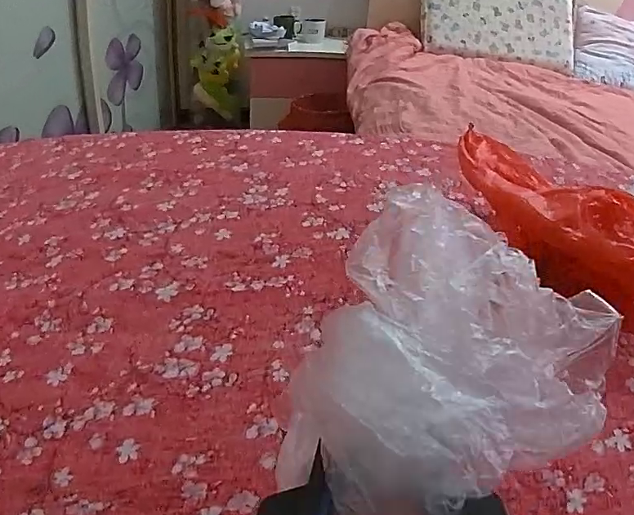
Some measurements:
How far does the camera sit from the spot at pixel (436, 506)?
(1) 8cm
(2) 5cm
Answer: (1) 8cm
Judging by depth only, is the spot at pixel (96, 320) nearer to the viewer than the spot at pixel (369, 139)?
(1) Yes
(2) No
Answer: (1) Yes
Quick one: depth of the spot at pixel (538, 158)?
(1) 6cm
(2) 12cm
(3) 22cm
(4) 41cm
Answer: (4) 41cm
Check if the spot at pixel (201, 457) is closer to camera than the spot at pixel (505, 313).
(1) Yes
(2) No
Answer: (2) No
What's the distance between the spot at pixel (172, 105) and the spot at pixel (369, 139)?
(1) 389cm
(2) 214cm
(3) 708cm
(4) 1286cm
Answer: (2) 214cm
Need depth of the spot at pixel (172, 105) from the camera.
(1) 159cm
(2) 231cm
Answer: (2) 231cm
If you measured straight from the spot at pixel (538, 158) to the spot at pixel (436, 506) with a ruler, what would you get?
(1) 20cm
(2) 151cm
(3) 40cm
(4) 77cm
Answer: (3) 40cm
